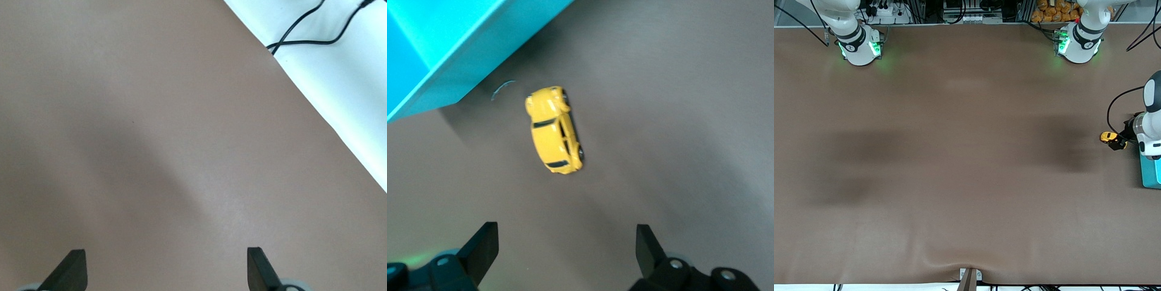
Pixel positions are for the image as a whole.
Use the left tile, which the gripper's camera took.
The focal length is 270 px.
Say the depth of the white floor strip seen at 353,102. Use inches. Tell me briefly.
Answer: Around 20.2 in.
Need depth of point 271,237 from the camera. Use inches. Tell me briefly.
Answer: Estimated at 18.8 in.
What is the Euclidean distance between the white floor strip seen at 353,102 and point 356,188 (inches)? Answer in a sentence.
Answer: It's about 6.2 in.
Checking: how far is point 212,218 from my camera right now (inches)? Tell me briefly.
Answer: About 18.9 in.
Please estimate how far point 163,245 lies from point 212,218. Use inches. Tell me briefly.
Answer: Straight line: 3.9 in.
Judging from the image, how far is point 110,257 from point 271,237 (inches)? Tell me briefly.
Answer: Roughly 11.2 in.
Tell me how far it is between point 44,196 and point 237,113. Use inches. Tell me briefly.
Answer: Just about 15.2 in.
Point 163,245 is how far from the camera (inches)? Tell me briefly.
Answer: Looks like 18.8 in.
